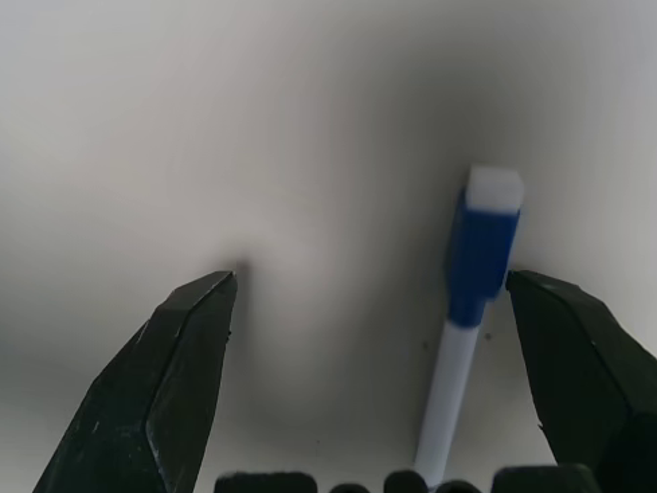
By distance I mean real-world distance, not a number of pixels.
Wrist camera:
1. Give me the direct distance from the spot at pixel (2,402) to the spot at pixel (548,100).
Looks like 171 mm.
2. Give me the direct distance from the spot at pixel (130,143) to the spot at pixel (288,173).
Looks like 35 mm.
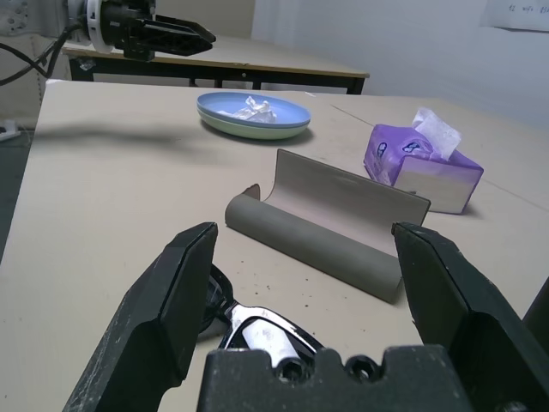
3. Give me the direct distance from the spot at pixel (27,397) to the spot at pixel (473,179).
Looks like 409 mm.
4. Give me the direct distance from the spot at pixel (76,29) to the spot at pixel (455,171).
Looks like 436 mm.
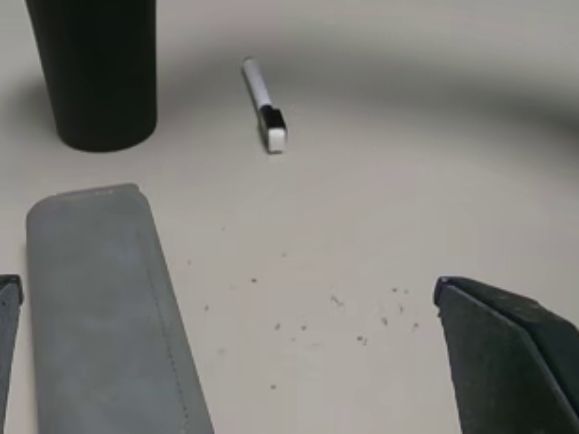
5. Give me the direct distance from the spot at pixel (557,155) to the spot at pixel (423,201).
Looks like 86 mm.
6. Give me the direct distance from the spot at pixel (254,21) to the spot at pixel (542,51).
Looks like 197 mm.
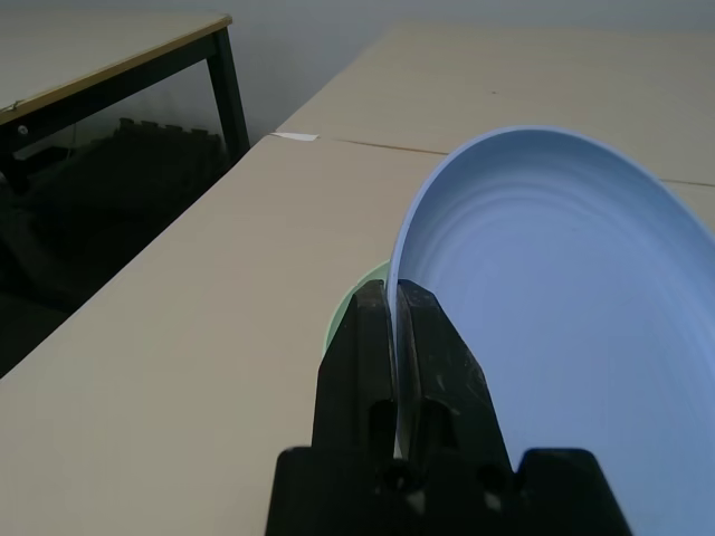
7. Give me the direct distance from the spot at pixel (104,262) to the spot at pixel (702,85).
Looks like 1246 mm.
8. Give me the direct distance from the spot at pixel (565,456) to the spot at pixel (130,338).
Looks like 289 mm.
